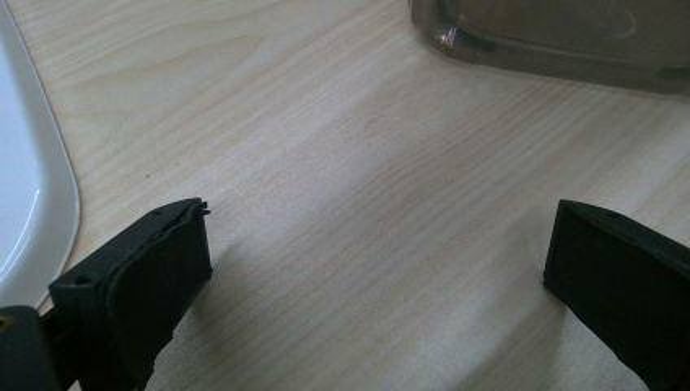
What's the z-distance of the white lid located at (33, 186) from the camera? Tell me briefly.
Roughly 10.6 centimeters from the viewpoint.
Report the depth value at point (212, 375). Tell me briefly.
I'd estimate 8.9 centimeters.
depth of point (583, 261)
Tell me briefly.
The depth is 7.7 centimeters.
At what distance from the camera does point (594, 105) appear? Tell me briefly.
Point (594, 105) sits about 12.6 centimeters away.
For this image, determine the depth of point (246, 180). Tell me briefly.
11.2 centimeters.
